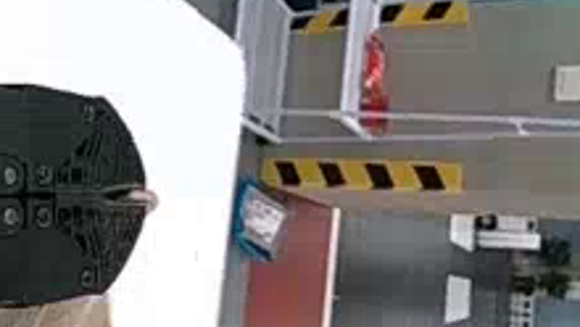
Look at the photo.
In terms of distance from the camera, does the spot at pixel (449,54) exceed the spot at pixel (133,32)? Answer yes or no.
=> Yes
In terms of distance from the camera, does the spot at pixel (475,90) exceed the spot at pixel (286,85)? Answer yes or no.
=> No
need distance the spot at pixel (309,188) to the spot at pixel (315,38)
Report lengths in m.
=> 0.61 metres
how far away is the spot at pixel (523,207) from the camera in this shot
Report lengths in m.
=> 2.26 metres
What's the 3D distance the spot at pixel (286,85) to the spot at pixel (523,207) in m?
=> 1.09 metres
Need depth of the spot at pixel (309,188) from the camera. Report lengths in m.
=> 2.31 metres
